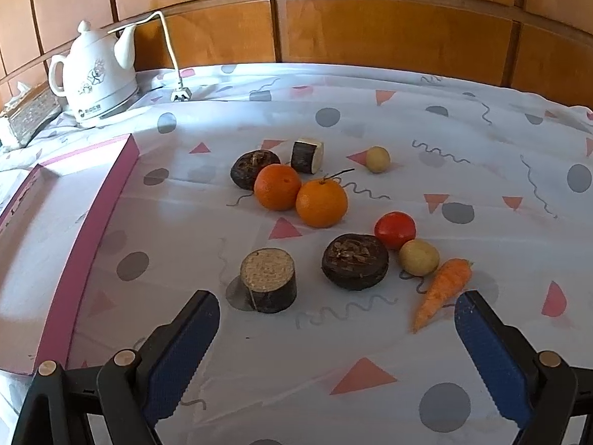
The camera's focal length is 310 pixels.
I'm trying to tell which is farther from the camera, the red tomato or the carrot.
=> The red tomato is deeper.
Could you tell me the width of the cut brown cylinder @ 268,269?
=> 3.2 centimetres wide.
